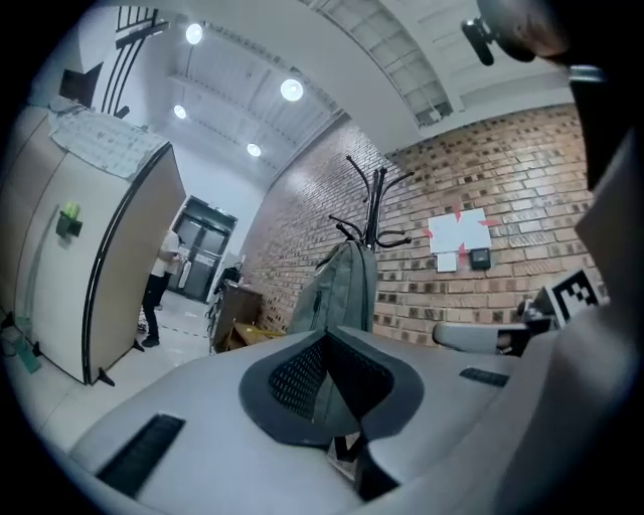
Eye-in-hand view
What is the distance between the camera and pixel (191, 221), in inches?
137.0 in.
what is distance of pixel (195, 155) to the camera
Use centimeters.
329.6 cm.
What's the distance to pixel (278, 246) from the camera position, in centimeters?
211.8 cm.
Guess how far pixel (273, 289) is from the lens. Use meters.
1.746 m.
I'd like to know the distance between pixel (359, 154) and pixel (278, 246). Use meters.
1.584 m.
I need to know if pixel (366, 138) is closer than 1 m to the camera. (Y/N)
N.
